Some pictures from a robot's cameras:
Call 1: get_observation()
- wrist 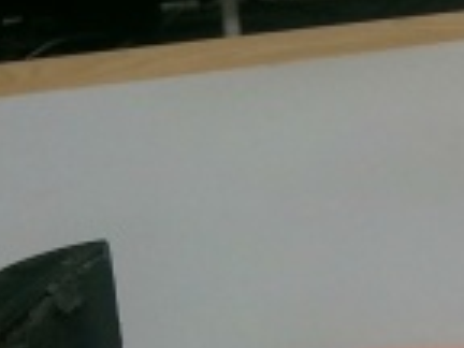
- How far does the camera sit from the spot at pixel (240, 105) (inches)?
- 16.2 in.
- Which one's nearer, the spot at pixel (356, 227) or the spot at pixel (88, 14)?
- The spot at pixel (356, 227).
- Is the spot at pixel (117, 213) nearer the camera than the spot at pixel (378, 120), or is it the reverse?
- The spot at pixel (117, 213).
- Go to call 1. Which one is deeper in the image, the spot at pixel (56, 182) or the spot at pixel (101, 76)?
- The spot at pixel (101, 76).
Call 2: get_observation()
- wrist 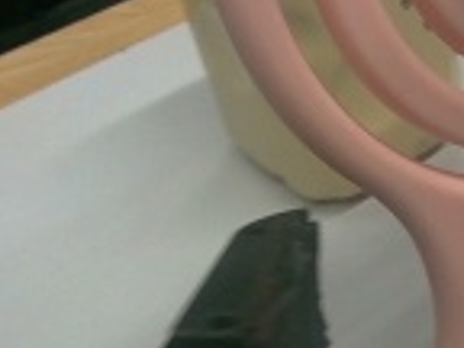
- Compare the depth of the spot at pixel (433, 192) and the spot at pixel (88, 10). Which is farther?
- The spot at pixel (88, 10).
